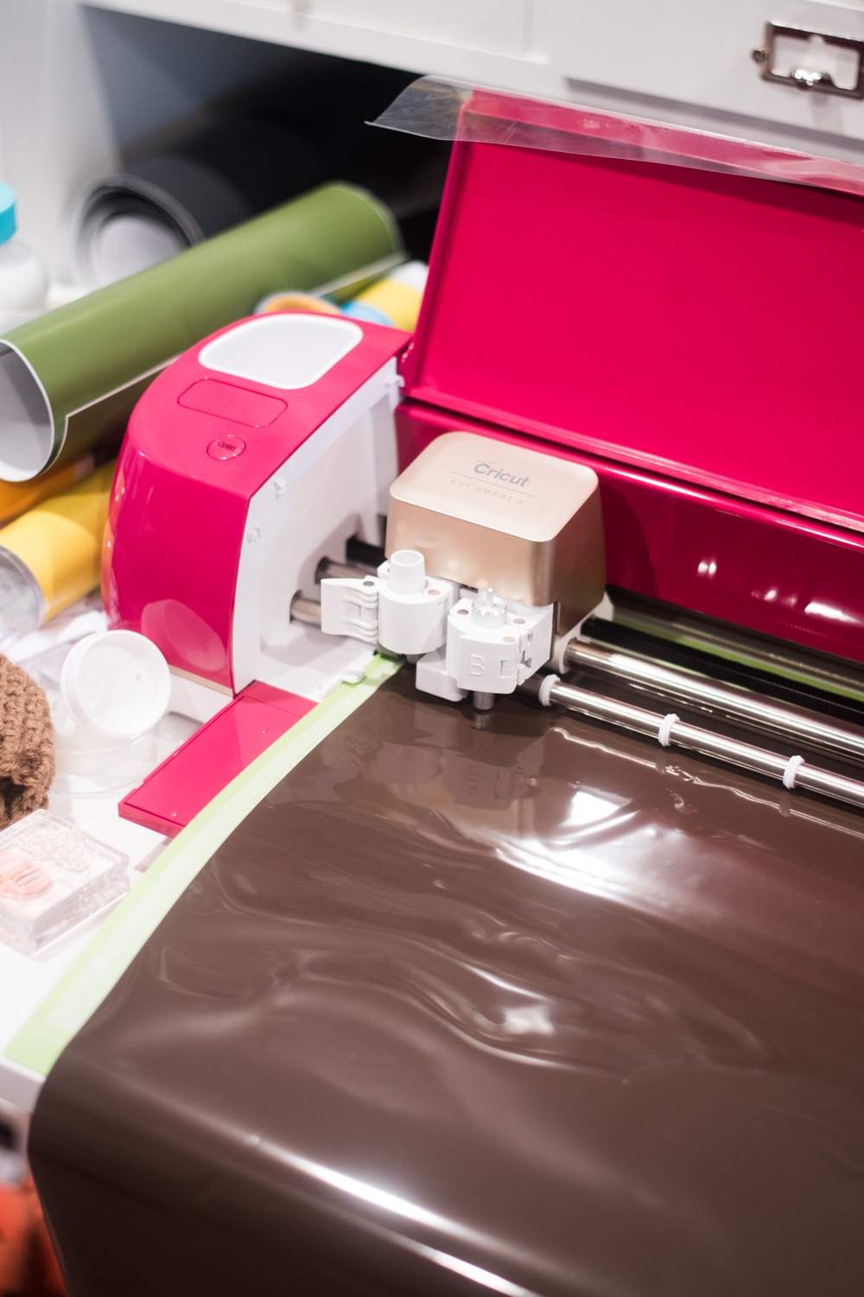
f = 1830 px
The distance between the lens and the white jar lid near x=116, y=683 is 28.0 in.
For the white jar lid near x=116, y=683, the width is 1.7 in.
